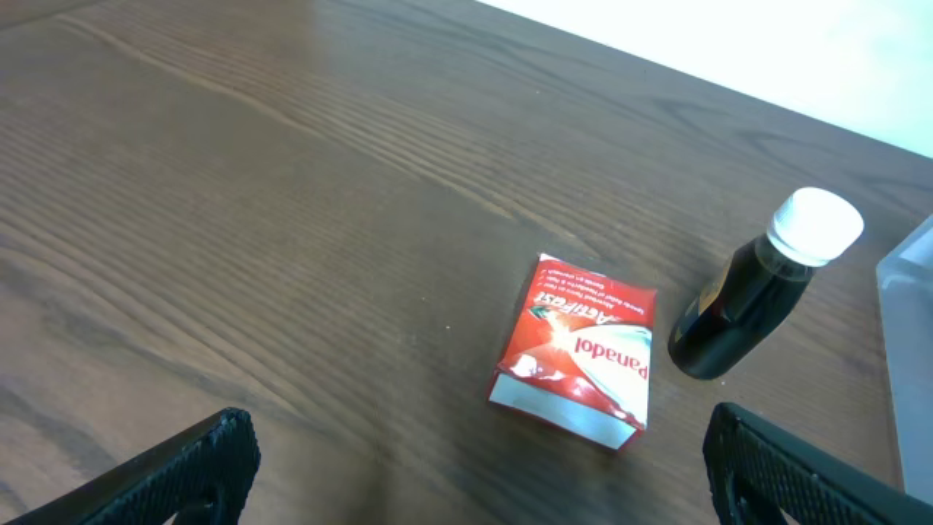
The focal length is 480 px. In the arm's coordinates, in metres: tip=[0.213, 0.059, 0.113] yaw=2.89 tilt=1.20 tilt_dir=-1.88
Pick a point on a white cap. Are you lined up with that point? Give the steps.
White cap: pixel (818, 223)
Where the gripper would land if it went straight down: below the picture
Error right in the picture ≈ 0.151 m
Error up in the picture ≈ 0.107 m
Picture right, in the arm's axes = (cos(yaw), sin(yaw)) = (cos(2.89), sin(2.89)) = (-0.969, 0.249)
Picture up, in the arm's axes = (-sin(yaw), cos(yaw)) = (-0.249, -0.969)
Move = error right × picture right + error up × picture up = 0.151 × (-0.969, 0.249) + 0.107 × (-0.249, -0.969) = (-0.173, -0.066) m
Goal = tip + move = (0.213, 0.059) + (-0.173, -0.066) = (0.040, -0.007) m
Length of the move = √((-0.173)² + (-0.066)²) = 0.185 m
Lined up (within 0.02 m)? 0.185 ≥ 0.02, so no
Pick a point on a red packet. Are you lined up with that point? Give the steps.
Red packet: pixel (575, 365)
Where the gripper would land if it went straight down: below the picture
Error right in the picture ≈ 0.066 m
Error up in the picture ≈ 0.076 m
Picture right, in the arm's axes = (cos(yaw), sin(yaw)) = (cos(2.89), sin(2.89)) = (-0.969, 0.249)
Picture up, in the arm's axes = (-sin(yaw), cos(yaw)) = (-0.249, -0.969)
Move = error right × picture right + error up × picture up = 0.066 × (-0.969, 0.249) + 0.076 × (-0.249, -0.969) = (-0.083, -0.057) m
Goal = tip + move = (0.213, 0.059) + (-0.083, -0.057) = (0.130, 0.002) m
Length of the move = √((-0.083)² + (-0.057)²) = 0.101 m
Lined up (within 0.02 m)? 0.101 ≥ 0.02, so no
